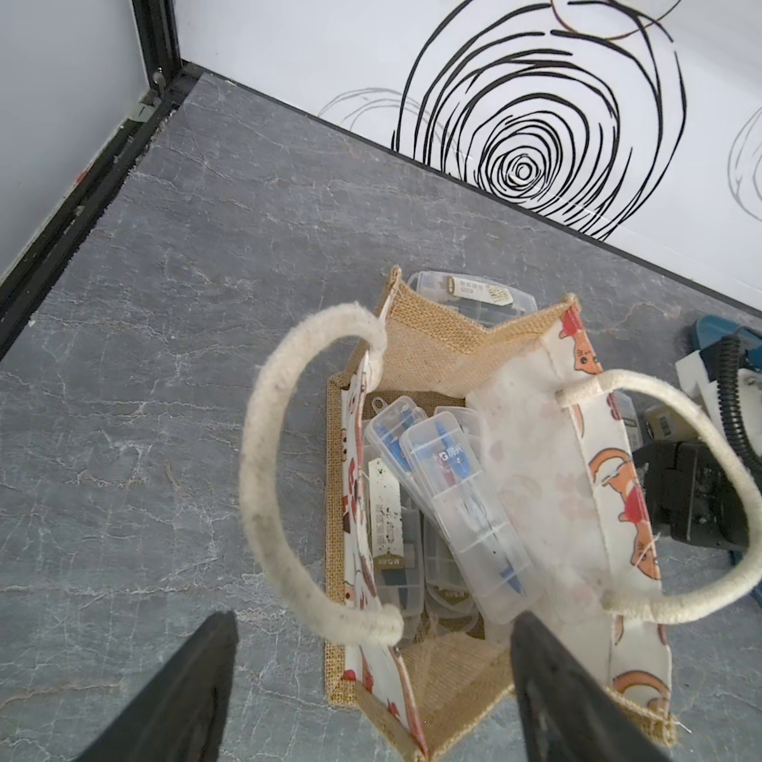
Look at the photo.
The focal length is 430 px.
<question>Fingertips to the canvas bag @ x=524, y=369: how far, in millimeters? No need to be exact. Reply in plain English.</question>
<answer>The gap between the jaw tips and the canvas bag is about 238 millimetres.</answer>
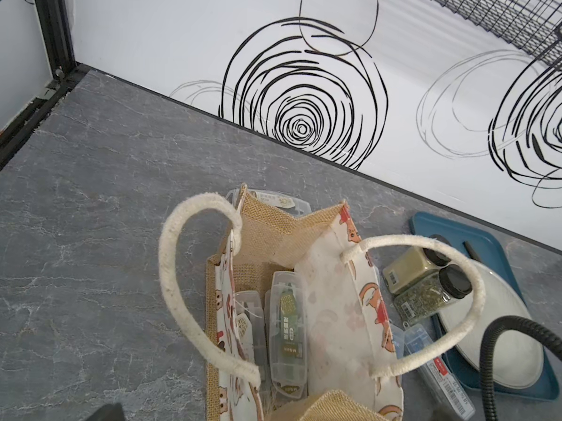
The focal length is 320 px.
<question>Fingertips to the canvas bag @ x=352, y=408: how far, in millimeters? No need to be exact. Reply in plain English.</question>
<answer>The gap between the jaw tips and the canvas bag is about 172 millimetres.</answer>
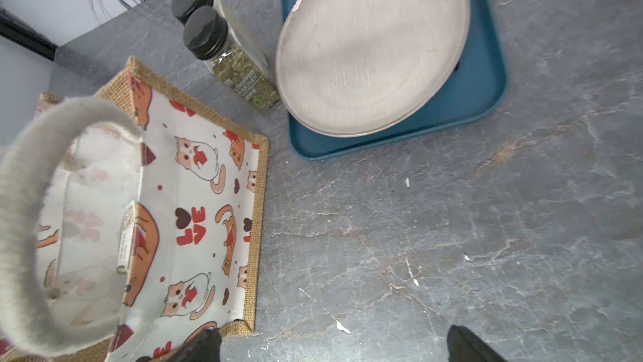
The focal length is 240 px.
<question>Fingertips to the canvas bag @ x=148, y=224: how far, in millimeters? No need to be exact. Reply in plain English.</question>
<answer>The gap between the jaw tips and the canvas bag @ x=148, y=224 is about 140 millimetres.</answer>
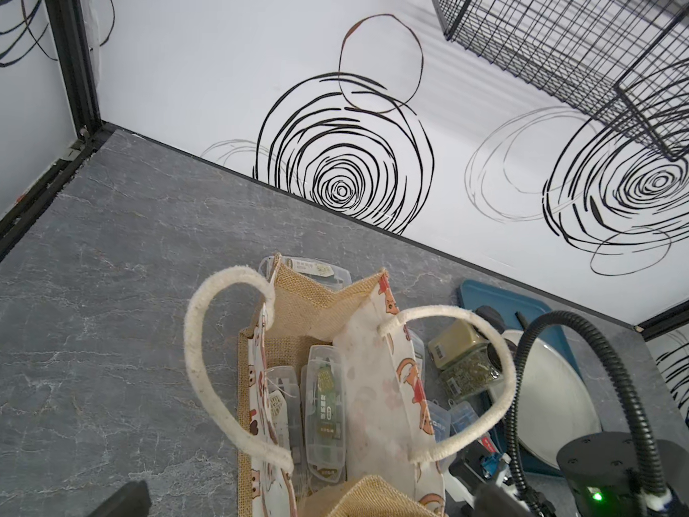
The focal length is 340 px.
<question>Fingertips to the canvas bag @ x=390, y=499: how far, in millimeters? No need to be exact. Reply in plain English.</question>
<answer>The gap between the jaw tips and the canvas bag is about 181 millimetres.</answer>
